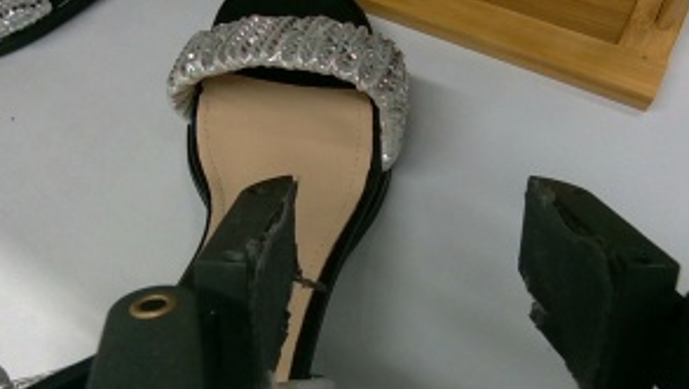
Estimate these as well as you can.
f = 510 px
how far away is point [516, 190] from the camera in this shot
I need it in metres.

It's roughly 0.195 metres from the lens.

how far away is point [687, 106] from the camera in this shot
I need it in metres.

It's roughly 0.197 metres from the lens.

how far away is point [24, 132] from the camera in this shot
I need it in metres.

It's roughly 0.246 metres from the lens.

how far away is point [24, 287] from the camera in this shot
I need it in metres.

It's roughly 0.212 metres from the lens.

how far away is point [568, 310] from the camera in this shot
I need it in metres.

It's roughly 0.083 metres from the lens.

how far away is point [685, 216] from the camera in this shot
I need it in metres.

It's roughly 0.180 metres from the lens.

